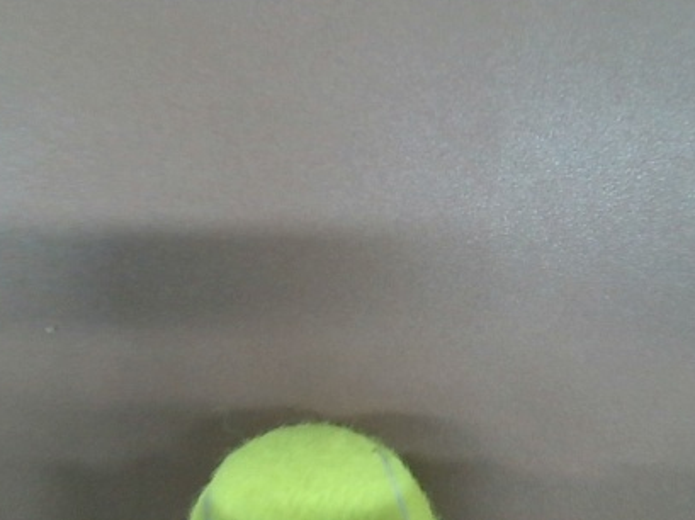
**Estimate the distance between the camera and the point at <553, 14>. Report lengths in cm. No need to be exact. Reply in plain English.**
Approximately 19 cm.

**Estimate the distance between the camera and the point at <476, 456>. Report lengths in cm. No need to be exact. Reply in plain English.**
Approximately 19 cm.

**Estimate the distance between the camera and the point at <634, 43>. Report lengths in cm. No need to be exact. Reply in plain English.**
Approximately 19 cm.

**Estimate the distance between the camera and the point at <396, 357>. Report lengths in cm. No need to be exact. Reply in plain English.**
Approximately 20 cm.

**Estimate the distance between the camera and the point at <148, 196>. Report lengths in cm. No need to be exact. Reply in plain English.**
Approximately 20 cm.

